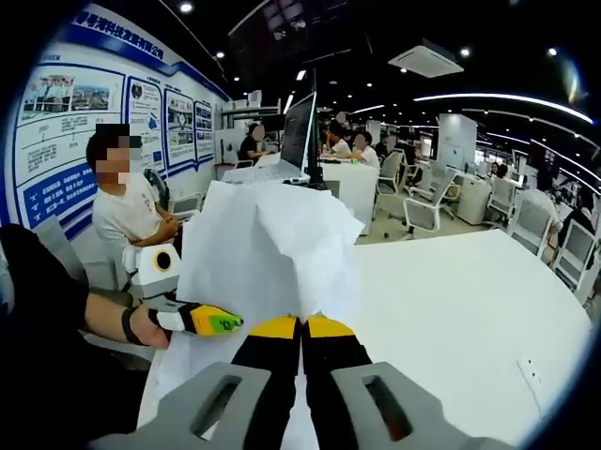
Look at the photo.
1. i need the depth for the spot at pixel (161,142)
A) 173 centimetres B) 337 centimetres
A) 173 centimetres
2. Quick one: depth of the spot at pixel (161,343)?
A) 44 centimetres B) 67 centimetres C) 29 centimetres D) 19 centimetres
D) 19 centimetres
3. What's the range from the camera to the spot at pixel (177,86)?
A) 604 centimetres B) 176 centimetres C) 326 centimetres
B) 176 centimetres
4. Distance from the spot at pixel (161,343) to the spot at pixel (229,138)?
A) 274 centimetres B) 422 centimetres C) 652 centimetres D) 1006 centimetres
B) 422 centimetres
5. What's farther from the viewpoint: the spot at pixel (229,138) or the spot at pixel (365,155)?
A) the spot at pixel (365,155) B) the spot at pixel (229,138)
B) the spot at pixel (229,138)
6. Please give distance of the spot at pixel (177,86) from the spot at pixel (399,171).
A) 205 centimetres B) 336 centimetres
B) 336 centimetres
